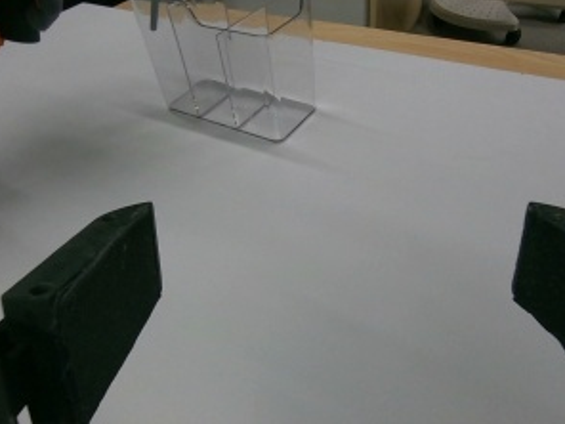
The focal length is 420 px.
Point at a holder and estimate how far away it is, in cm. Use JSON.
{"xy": [230, 52], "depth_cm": 28.4}
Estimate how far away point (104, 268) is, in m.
0.072
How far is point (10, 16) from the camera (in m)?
0.270
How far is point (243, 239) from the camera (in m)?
0.252
